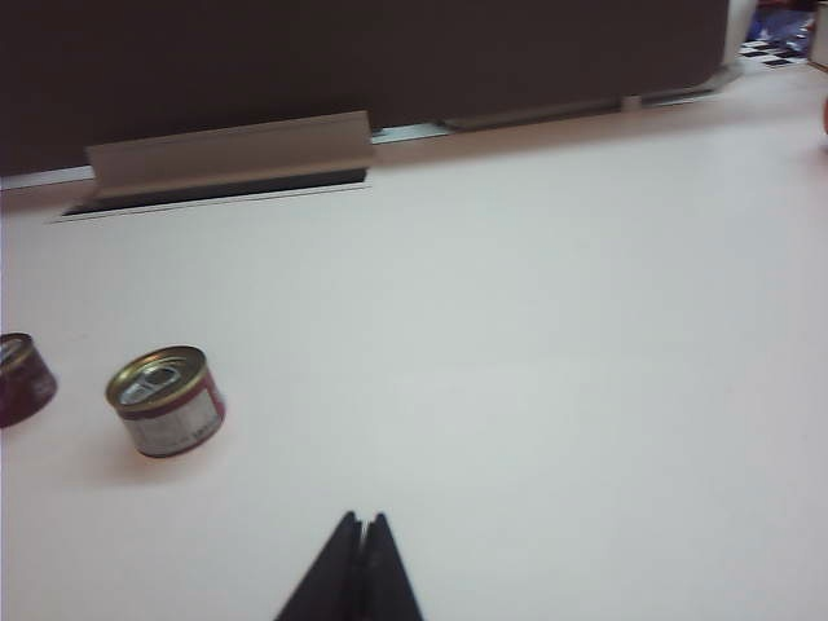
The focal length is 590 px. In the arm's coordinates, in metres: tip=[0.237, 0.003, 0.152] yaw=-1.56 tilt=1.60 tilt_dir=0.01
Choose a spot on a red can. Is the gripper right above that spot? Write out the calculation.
Red can: pixel (23, 375)
Going straight down, the gripper lands: below the picture
Offset right in the picture ≈ -0.263 m
Offset up in the picture ≈ 0.230 m
Picture right, in the arm's axes = (cos(yaw), sin(yaw)) = (cos(-1.56), sin(-1.56)) = (0.011, -1.000)
Picture up, in the arm's axes = (-sin(yaw), cos(yaw)) = (1.000, 0.011)
Move = offset right × picture right + offset up × picture up = -0.263 × (0.011, -1.000) + 0.230 × (1.000, 0.011) = (0.227, 0.266) m
New position = tip + move = (0.237, 0.003) + (0.227, 0.266) = (0.464, 0.269) m
Length of the move = √(0.227² + 0.266²) = 0.350 m
Lined up (within 0.02 m)? 0.350 ≥ 0.02, so no
